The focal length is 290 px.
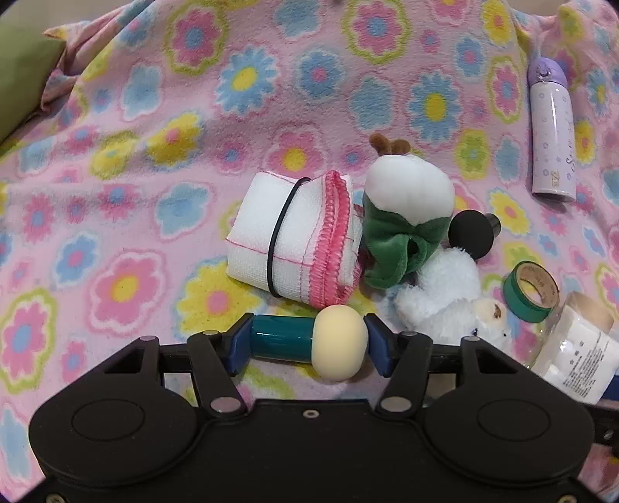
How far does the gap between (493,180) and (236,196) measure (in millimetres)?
274

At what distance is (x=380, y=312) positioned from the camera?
0.173 metres

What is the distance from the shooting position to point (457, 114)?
25.0 cm

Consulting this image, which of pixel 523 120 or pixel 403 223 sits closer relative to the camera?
pixel 403 223

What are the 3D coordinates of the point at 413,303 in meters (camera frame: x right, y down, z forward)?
(0.058, 0.029, 0.156)

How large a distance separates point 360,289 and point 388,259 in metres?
0.031

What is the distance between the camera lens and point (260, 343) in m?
0.130

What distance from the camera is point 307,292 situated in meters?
0.148

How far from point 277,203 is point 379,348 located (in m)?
0.096

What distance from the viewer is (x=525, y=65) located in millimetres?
231

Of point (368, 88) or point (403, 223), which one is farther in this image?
point (368, 88)

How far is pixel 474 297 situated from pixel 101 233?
273 mm

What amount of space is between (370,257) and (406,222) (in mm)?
35

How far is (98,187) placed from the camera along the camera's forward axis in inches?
7.69

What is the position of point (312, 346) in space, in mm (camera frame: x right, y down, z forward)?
(0, 42, 126)

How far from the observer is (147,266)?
17.8 centimetres

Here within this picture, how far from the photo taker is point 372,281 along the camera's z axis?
0.552 ft

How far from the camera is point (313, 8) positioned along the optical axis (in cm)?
20.1

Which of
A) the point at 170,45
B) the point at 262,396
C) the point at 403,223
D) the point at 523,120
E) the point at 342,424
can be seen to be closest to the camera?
the point at 342,424

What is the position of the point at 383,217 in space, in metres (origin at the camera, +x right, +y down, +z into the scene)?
(0.041, -0.020, 0.161)

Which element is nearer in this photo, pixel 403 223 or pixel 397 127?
pixel 403 223

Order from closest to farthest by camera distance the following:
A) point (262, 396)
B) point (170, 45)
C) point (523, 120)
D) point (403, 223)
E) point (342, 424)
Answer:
point (342, 424), point (262, 396), point (403, 223), point (170, 45), point (523, 120)

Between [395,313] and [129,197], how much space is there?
22.6 centimetres
